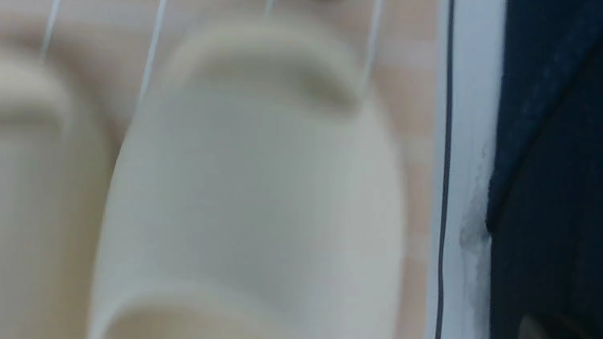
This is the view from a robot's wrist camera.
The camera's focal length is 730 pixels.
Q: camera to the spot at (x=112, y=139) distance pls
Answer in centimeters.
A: 32 centimeters.
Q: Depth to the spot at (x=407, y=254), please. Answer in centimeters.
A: 30 centimeters.
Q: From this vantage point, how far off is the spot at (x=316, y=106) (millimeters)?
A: 270 millimeters.
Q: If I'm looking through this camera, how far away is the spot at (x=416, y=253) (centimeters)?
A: 30 centimeters.
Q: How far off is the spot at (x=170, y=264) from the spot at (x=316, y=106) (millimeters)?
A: 90 millimeters.
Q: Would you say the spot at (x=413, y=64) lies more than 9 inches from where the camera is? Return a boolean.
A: True
